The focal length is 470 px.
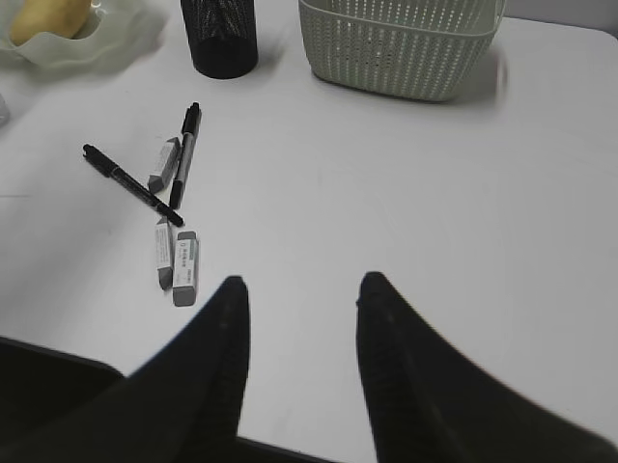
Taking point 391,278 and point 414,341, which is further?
point 391,278

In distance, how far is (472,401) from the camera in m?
0.068

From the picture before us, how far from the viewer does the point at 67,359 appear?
1.066 feet

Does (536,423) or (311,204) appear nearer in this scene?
(536,423)

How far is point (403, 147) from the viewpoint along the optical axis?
45.5 cm

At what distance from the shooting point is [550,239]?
391 mm

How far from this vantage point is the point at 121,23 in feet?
1.771

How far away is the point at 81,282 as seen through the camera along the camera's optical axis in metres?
0.361

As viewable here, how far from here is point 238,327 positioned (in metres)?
0.100

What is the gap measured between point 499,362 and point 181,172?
297mm

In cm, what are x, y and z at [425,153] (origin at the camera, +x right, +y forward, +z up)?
(10.8, 45.0, 5.7)

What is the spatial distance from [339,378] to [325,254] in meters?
0.099

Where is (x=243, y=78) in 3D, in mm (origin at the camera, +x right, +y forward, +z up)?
(-73, 515, 147)

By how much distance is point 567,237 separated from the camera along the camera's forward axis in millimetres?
393

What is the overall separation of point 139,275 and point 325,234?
0.149 metres

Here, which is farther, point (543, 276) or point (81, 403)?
point (543, 276)

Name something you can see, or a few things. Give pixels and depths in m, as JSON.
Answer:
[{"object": "pale-green plate", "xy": [88, 43], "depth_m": 0.512}, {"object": "mango", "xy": [42, 20], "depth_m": 0.503}]

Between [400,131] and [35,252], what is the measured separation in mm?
338
